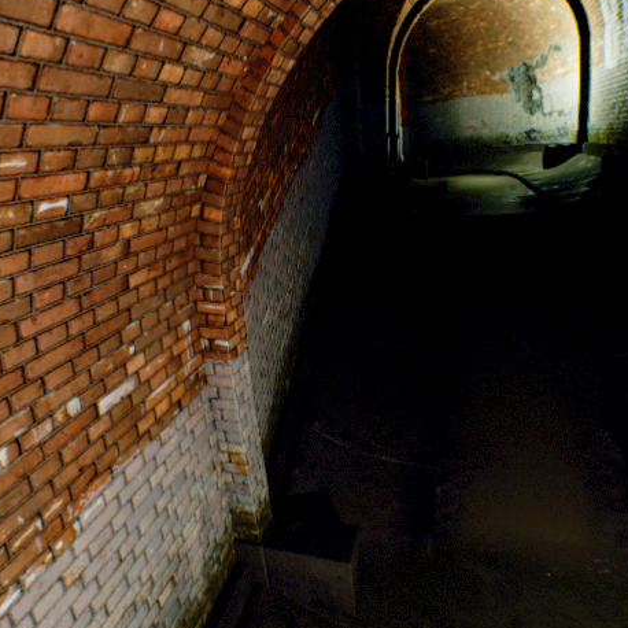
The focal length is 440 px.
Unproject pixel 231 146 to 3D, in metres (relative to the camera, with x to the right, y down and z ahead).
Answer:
(-0.48, -0.96, 2.43)

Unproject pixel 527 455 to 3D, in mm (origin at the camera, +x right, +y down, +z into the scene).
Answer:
(2026, 1338, 4320)

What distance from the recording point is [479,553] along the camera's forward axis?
389 centimetres

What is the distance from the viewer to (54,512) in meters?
1.96

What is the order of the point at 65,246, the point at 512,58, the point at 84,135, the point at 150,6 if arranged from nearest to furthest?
the point at 150,6 → the point at 84,135 → the point at 65,246 → the point at 512,58

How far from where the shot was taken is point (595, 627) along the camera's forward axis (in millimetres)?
3422

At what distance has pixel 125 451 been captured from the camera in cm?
237

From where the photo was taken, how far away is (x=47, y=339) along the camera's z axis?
1793mm

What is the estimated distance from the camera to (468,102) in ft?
46.8

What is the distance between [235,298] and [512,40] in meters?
13.8

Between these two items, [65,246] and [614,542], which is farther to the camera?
[614,542]

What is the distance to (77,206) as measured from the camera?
1693 mm

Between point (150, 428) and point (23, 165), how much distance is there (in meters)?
1.63

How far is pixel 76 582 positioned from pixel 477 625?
119 inches

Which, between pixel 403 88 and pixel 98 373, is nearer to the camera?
pixel 98 373

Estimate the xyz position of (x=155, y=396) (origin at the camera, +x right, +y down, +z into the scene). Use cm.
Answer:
(-93, 47, 258)

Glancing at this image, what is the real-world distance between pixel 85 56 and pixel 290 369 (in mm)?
3710

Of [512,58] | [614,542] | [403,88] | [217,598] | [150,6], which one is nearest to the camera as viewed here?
[150,6]

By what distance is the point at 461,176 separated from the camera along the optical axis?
13.4 metres

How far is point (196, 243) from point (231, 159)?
0.58 metres

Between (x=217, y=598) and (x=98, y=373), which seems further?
(x=217, y=598)

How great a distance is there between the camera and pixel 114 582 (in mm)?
2351

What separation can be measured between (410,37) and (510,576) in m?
14.9
